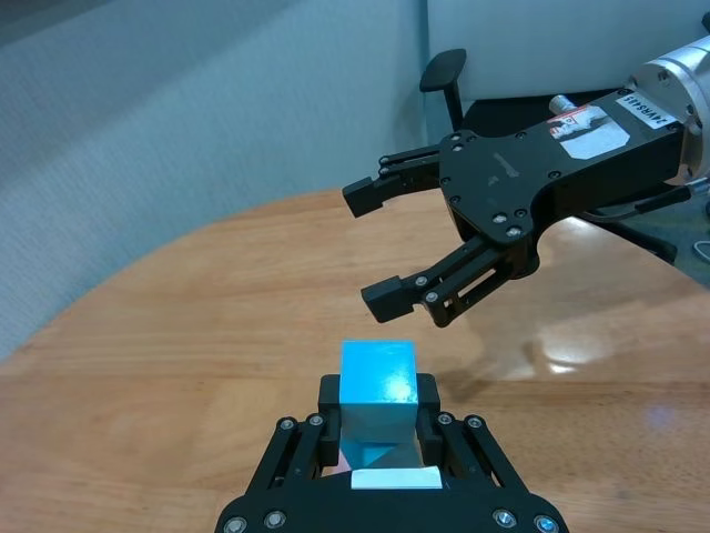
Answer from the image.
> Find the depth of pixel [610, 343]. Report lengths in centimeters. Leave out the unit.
25.7
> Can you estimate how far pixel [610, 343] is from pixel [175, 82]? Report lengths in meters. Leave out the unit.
0.522
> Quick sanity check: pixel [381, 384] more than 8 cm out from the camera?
Yes.
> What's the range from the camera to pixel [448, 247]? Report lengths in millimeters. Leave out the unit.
353
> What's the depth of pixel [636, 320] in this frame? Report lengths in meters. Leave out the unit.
0.264
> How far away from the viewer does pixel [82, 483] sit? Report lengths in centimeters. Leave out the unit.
27.9
